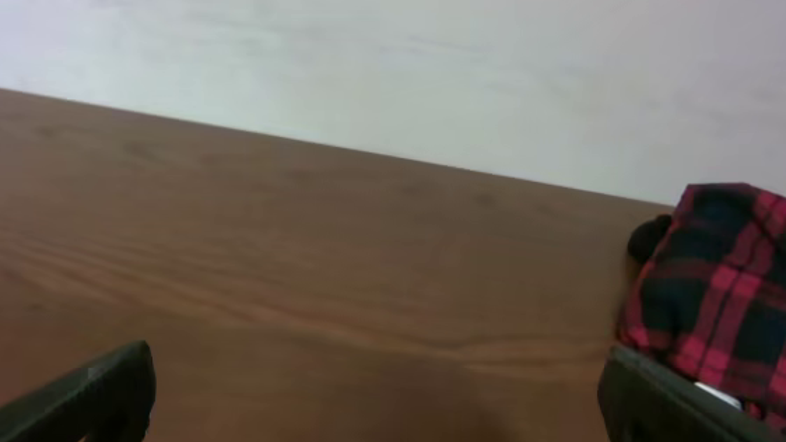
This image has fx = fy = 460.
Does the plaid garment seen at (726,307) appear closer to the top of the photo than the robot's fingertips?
yes

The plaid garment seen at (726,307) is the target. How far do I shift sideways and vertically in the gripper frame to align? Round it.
0.25 m right, then 0.13 m down

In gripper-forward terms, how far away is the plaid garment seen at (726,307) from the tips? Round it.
~0.20 m

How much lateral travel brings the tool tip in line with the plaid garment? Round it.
0.25 m right

